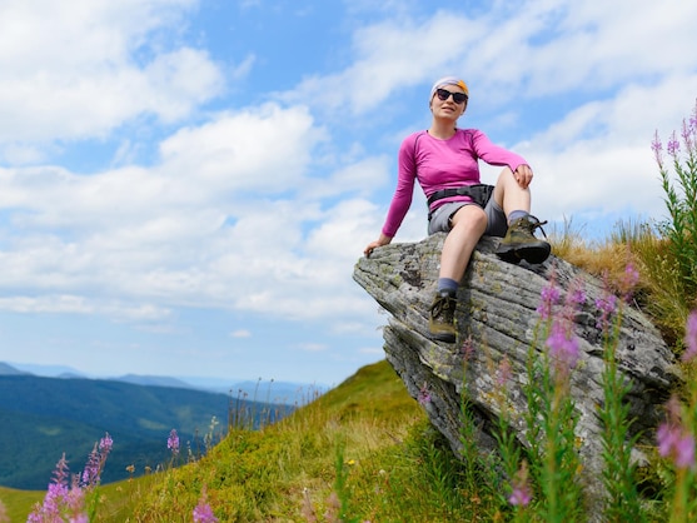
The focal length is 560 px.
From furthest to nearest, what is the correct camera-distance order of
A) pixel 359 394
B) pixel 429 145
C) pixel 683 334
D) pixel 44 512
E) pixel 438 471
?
pixel 359 394
pixel 429 145
pixel 683 334
pixel 438 471
pixel 44 512

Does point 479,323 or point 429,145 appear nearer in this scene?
point 479,323

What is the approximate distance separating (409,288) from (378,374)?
1184 centimetres

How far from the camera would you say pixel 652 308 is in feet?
18.4

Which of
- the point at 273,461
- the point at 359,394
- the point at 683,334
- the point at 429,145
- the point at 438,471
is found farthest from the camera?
the point at 359,394

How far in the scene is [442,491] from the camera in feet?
14.5

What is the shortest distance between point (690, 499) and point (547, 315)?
109 centimetres

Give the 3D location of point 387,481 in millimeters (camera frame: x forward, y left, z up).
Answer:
(6244, -431, -2431)

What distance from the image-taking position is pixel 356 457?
28.6 feet

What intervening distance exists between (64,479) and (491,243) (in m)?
4.15

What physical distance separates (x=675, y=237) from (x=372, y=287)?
315cm

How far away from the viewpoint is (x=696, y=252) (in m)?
5.20

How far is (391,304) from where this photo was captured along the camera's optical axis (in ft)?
19.8

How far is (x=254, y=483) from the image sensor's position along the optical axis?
8594 millimetres

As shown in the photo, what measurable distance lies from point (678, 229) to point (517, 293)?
1.67 metres

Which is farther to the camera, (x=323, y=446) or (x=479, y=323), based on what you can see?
(x=323, y=446)

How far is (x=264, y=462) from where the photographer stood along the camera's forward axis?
9.37 m

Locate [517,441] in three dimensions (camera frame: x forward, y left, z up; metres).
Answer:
(4.94, -1.48, -1.58)

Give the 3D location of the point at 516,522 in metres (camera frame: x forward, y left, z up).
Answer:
(2.44, -0.73, -1.13)

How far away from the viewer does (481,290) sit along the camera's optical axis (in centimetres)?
530

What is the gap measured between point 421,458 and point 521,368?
2235 millimetres

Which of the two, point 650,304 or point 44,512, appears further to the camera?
point 650,304

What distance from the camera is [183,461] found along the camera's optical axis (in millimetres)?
10150
